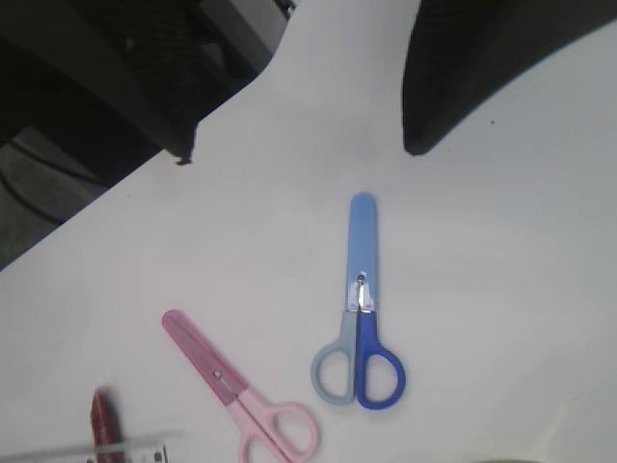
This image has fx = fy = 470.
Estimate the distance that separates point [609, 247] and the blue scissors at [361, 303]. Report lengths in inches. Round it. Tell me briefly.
It comes to 5 in.
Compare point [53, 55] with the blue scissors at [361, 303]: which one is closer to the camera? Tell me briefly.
Point [53, 55] is nearer.
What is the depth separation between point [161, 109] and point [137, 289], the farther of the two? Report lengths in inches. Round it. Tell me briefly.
Roughly 8 in farther from the camera.
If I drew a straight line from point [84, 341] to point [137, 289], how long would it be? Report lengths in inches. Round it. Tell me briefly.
Somewhere around 2 in.
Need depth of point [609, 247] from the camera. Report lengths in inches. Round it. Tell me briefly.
Roughly 10 in from the viewpoint.
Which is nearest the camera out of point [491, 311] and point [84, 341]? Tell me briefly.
Point [491, 311] is closest.
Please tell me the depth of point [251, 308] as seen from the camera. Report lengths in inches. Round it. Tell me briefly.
About 11 in.
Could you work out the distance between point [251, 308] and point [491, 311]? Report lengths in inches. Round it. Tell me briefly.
My estimate is 5 in.
